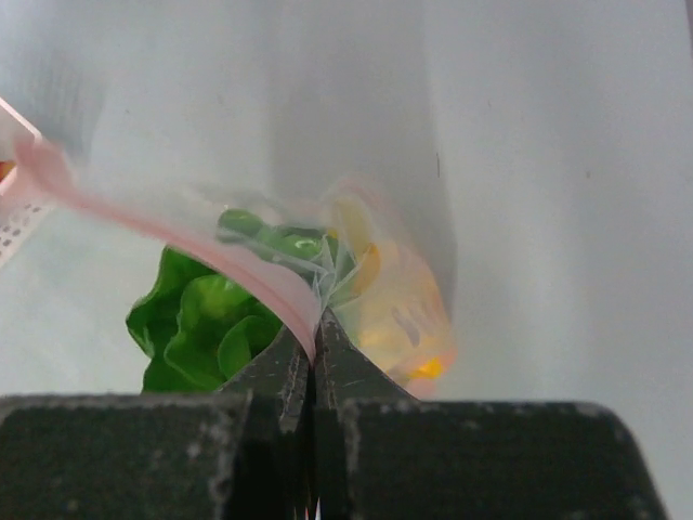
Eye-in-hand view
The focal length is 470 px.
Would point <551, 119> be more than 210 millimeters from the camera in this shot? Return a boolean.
true
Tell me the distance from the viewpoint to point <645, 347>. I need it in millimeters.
419 millimeters
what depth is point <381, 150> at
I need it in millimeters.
472 millimeters
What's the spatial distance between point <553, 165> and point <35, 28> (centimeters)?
60.4 centimeters
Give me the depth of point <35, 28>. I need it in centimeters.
52.8 centimeters
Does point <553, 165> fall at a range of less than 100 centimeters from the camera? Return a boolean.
true
